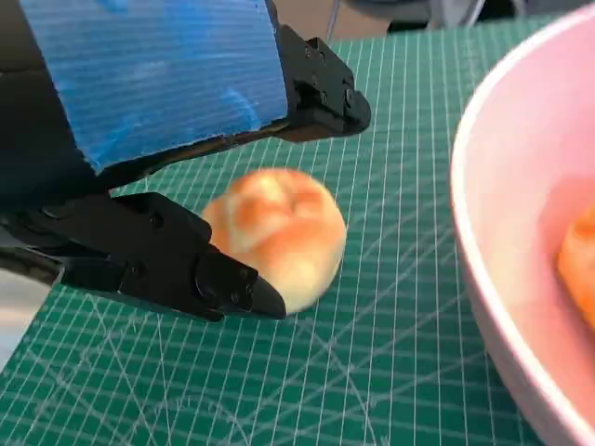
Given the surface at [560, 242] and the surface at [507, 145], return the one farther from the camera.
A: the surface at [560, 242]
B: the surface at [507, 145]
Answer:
A: the surface at [560, 242]
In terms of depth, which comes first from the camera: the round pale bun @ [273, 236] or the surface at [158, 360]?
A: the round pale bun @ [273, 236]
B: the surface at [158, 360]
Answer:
A: the round pale bun @ [273, 236]
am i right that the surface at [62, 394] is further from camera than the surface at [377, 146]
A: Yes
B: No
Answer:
B: No
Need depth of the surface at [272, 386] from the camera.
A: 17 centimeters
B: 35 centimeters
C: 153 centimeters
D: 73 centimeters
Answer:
A: 17 centimeters
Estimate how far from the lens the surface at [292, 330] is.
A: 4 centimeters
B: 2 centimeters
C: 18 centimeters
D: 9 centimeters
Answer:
C: 18 centimeters
